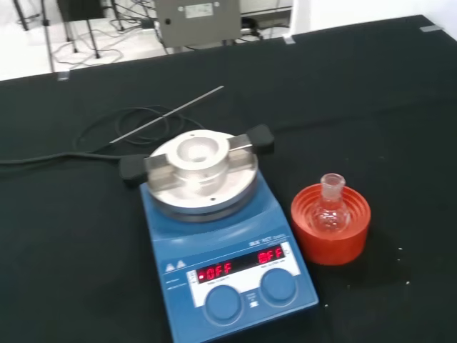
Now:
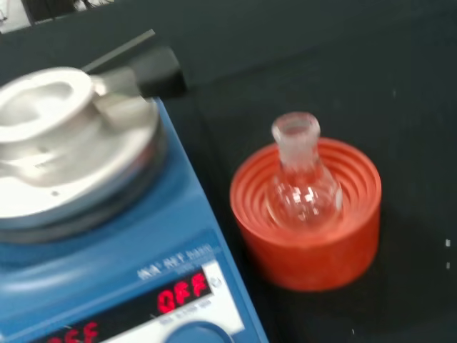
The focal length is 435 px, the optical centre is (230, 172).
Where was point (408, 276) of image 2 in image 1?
[378, 262]
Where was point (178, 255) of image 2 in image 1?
[268, 236]
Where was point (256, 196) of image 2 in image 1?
[303, 211]
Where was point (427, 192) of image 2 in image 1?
[393, 221]
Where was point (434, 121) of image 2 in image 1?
[403, 180]
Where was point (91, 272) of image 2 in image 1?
[224, 239]
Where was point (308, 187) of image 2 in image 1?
[333, 211]
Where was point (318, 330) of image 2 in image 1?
[331, 282]
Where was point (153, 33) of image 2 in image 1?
[222, 87]
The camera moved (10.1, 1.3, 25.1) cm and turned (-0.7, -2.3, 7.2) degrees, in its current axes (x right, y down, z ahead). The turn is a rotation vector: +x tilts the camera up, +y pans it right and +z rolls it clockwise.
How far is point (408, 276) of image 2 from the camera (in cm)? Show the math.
Same point in image 1: (378, 262)
Lens distortion: small
With the camera's turn undone = (378, 262) rotated by (0.7, 2.3, -7.2) degrees = (407, 237)
Parallax in y = 237 − 276 = -39 px
Pixels from centre = 237 − 172 = 65 px
Depth = (focal length × move down − pixels from centre × move ahead) ÷ parallax = (435 × 1.3 − 65 × 25.1) ÷ (-39) = (565.5 − 1631.5) ÷ (-39) = -1066 ÷ (-39) = 27.3 cm
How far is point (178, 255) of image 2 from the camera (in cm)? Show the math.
Same point in image 1: (268, 236)
Lens distortion: small
With the camera's turn undone = (268, 236) rotated by (0.7, 2.3, -7.2) degrees = (293, 225)
Parallax in x = 293 − 178 = 115 px
Pixels from centre = 293 − 230 = 63 px
Depth = (focal length × move right − pixels from centre × move ahead) ÷ parallax = (435 × 10.1 − 63 × 25.1) ÷ 115 = (4393.5 − 1581.3) ÷ 115 = 2812.2 ÷ 115 = 24.5 cm
